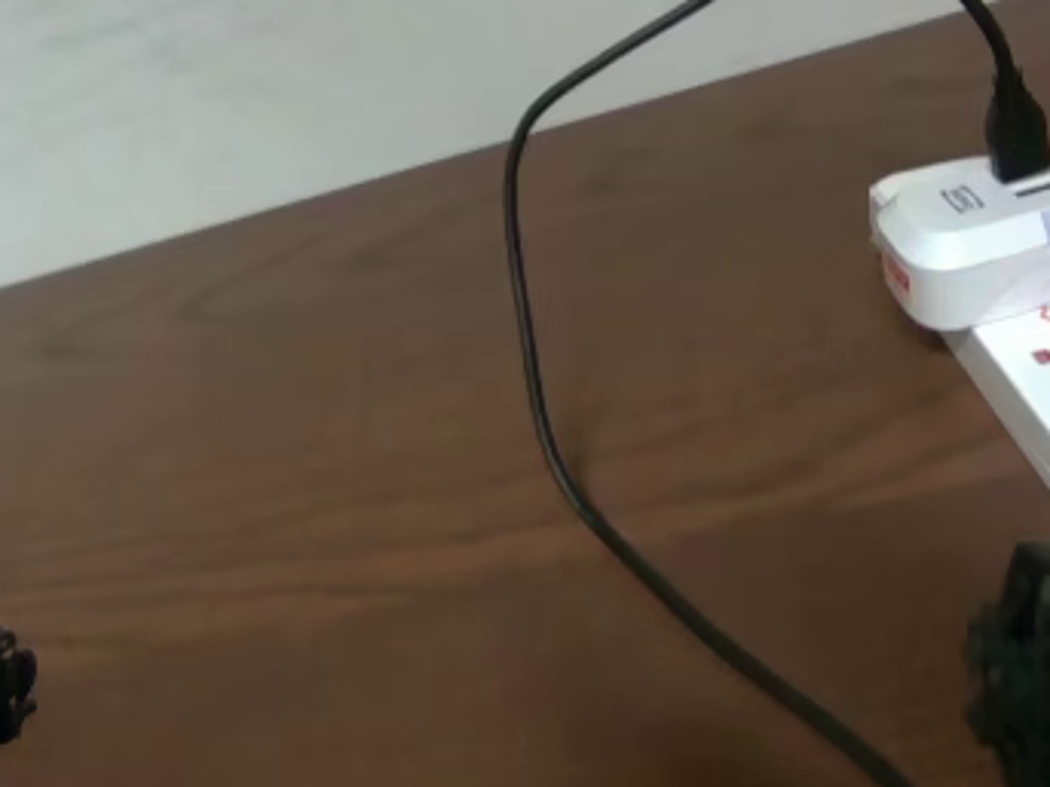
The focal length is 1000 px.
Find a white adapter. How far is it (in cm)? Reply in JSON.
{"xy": [990, 246], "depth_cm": 30.1}
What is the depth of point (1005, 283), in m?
0.305
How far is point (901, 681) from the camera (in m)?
0.250
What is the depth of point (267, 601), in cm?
34.7
